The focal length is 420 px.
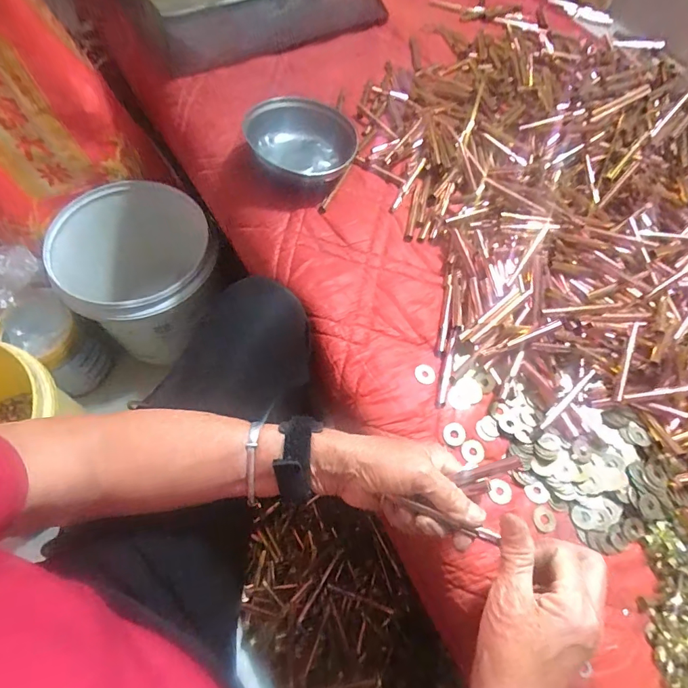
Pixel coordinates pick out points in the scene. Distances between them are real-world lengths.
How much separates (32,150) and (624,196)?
90.6 centimetres

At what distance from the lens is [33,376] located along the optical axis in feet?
2.12

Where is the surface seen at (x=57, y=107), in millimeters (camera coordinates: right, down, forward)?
(-466, -385, 688)

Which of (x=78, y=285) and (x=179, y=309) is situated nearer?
(x=179, y=309)

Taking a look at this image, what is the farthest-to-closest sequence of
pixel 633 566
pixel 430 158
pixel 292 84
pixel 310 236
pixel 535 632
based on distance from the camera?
pixel 292 84 → pixel 430 158 → pixel 310 236 → pixel 633 566 → pixel 535 632

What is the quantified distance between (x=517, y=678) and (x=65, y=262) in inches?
39.89

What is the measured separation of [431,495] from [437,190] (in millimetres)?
399

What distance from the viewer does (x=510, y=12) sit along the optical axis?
0.78 metres

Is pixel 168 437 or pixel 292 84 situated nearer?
pixel 168 437

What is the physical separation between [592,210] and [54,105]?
83.0 cm

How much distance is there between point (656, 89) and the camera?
0.58 metres

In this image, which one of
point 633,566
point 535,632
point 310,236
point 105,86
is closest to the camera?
point 535,632

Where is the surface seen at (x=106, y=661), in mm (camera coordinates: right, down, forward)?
(-141, 188, 251)

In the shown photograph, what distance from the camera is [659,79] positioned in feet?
1.96

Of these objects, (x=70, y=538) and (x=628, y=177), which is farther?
(x=628, y=177)

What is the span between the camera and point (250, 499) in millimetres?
357

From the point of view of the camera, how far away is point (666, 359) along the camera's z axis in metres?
0.43

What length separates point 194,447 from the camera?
1.086 feet

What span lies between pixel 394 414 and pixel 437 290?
6.66 inches

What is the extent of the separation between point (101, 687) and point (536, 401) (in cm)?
41.9

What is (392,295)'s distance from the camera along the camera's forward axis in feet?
1.64

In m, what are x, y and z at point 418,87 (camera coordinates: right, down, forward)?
(0.118, -0.406, 0.669)

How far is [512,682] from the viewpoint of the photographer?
25.6 cm
